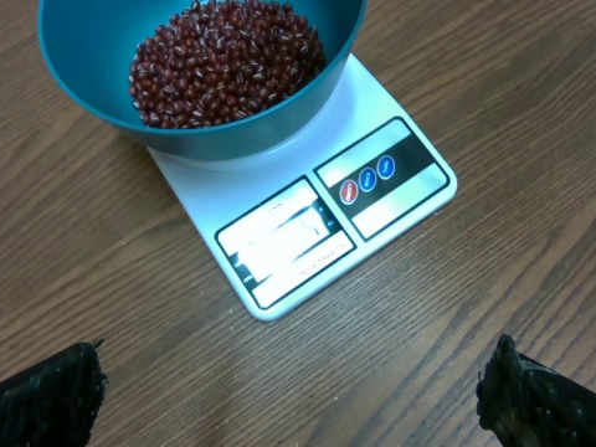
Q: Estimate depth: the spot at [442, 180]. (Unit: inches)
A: 9.9 in
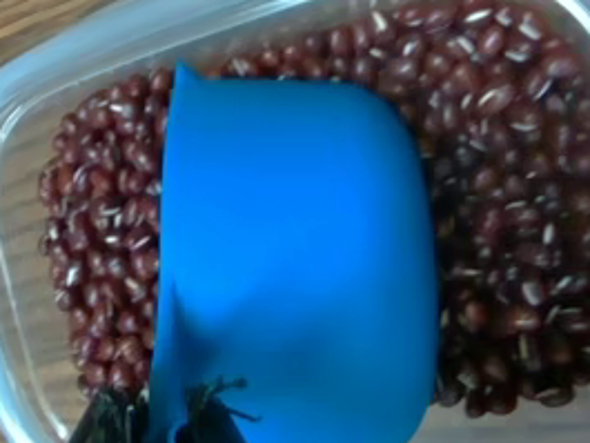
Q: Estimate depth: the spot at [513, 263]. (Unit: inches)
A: 6.1 in
